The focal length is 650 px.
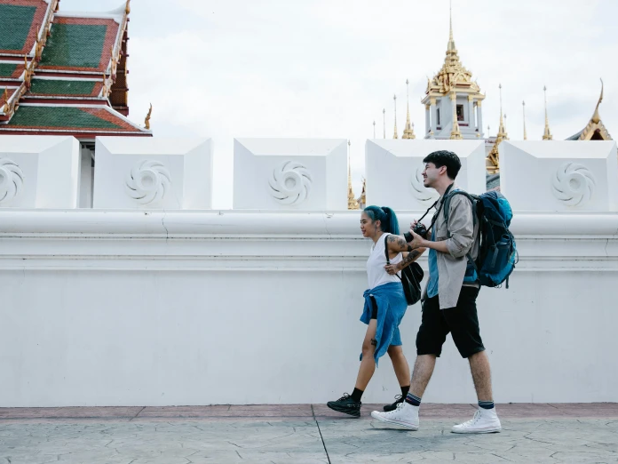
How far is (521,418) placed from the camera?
3607 mm

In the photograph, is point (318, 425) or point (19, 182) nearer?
point (318, 425)

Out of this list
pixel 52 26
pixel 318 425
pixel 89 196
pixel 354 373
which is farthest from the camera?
pixel 52 26

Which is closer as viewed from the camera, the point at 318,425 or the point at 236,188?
the point at 318,425

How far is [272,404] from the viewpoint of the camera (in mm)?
4079

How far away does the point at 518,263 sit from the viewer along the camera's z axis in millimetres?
4228

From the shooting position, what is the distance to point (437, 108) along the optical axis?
1465 inches

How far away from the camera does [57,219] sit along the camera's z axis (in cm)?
410

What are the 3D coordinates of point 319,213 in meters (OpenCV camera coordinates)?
(0.07, -0.12, 4.18)

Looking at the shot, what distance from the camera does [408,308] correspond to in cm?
418

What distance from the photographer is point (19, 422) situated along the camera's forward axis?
348 centimetres

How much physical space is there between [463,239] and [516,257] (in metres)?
0.45

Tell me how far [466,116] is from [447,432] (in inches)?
1363

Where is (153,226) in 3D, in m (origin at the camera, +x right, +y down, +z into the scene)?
(-0.99, -0.04, 4.11)

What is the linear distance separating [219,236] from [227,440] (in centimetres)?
150

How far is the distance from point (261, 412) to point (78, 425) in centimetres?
102

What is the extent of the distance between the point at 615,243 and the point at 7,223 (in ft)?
12.9

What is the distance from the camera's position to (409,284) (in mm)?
3844

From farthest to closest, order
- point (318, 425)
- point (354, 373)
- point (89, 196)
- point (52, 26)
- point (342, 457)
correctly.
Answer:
point (52, 26) > point (89, 196) > point (354, 373) > point (318, 425) > point (342, 457)

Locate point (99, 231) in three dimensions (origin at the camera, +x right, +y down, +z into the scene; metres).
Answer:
(-1.34, 0.00, 4.11)

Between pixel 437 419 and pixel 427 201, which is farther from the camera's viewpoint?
pixel 427 201

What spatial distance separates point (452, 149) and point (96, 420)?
9.17ft

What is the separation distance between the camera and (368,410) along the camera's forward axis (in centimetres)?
392
